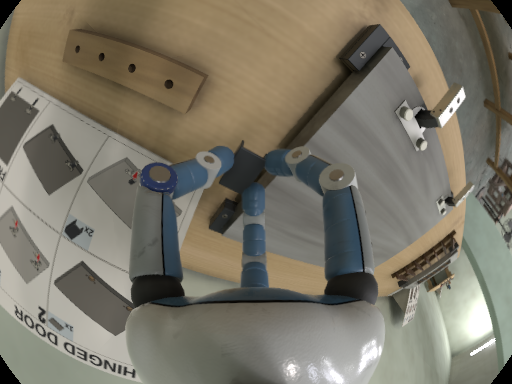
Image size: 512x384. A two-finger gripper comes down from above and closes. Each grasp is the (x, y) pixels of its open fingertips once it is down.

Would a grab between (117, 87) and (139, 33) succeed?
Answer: Yes

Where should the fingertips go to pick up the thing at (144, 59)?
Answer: [[116, 86], [134, 32]]

